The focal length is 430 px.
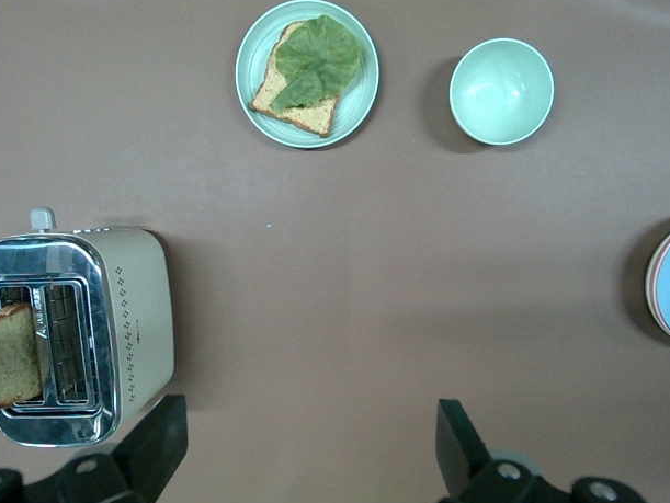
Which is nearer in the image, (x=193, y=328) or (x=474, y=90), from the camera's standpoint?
(x=474, y=90)

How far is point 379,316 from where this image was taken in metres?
0.639

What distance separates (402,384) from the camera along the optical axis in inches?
25.45

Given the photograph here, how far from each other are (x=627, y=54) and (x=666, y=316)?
14.59 inches

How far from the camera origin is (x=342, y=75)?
585 mm

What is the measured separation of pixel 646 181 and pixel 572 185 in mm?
105

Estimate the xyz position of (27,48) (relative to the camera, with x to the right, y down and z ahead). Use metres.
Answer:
(-0.447, -0.295, 0.627)

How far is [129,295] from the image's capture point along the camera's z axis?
1.715 feet

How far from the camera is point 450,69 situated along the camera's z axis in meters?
0.605

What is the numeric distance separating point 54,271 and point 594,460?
797mm

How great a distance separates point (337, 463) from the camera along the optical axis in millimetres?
662

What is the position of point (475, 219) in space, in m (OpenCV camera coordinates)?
(0.206, -0.046, 0.621)

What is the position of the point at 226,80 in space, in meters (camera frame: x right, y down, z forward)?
(-0.157, -0.247, 0.619)

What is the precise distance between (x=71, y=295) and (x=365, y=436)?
45.7cm

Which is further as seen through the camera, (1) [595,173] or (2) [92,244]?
(1) [595,173]

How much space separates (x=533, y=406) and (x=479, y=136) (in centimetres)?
41.3

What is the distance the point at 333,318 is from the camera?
0.642 m

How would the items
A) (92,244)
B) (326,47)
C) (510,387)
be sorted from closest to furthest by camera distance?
(92,244) → (326,47) → (510,387)

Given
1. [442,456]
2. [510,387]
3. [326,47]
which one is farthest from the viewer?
[510,387]

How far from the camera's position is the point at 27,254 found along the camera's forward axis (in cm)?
47.3

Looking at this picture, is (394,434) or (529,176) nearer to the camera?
(529,176)

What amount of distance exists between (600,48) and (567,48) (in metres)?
0.045

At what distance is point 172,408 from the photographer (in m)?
0.138
